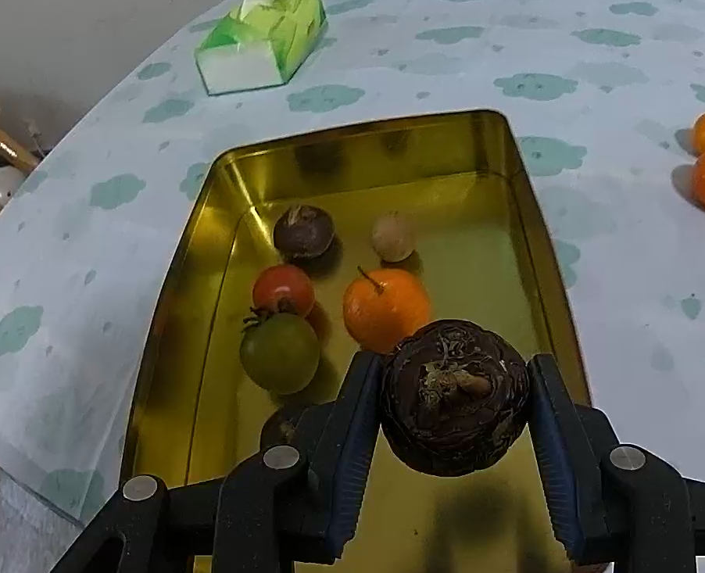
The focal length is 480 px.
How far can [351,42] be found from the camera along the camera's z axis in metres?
0.455

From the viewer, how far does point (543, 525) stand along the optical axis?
161 millimetres

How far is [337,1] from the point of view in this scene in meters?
0.557

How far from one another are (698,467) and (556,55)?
0.355 meters

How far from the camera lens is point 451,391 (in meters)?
0.103

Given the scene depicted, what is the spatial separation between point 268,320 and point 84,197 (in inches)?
11.64

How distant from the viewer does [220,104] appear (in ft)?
1.421

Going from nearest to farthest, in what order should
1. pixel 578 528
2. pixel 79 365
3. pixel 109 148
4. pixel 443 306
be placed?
1. pixel 578 528
2. pixel 443 306
3. pixel 79 365
4. pixel 109 148

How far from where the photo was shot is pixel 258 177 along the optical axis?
292 mm

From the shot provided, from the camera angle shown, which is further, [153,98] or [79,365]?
[153,98]

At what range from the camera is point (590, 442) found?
2.99 inches

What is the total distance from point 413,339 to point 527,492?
10.3 centimetres

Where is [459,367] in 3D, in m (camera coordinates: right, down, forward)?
(0.024, 0.018, 0.106)

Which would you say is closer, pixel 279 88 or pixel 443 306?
pixel 443 306

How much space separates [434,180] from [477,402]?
0.683 ft

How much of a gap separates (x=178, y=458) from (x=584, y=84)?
37.8 centimetres

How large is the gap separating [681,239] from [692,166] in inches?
2.85

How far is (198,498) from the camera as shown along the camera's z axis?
0.257ft

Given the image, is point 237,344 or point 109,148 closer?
point 237,344

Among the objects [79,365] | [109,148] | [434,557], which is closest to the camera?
[434,557]

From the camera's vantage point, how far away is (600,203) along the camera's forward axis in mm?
249

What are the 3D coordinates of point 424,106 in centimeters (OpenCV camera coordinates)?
(5.3, -13.8, 34.8)

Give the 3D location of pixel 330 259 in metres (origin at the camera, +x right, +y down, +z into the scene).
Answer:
(-0.013, -0.015, 0.272)
